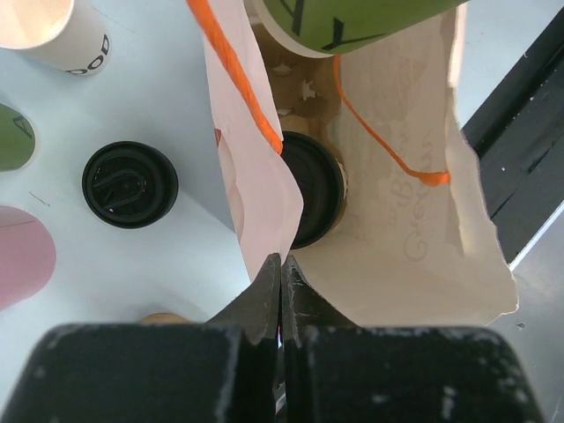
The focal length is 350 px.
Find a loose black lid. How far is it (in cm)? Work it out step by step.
Position in the image: (129, 185)
Opposite edges: (121, 228), (138, 143)
Size in pixels = √((138 − 121)² + (228 − 143)²) = 87 px
Actual size ≈ 8.8 cm
Depth = focal length × actual size / size in pixels = 350 × 8.8 / 87 = 35.4 cm
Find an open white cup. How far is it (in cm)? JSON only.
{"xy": [44, 31], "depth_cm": 25.9}
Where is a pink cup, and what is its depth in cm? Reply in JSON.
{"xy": [22, 256], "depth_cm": 32.5}
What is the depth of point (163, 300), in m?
0.394
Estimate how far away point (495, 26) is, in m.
0.405
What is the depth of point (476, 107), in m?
0.412
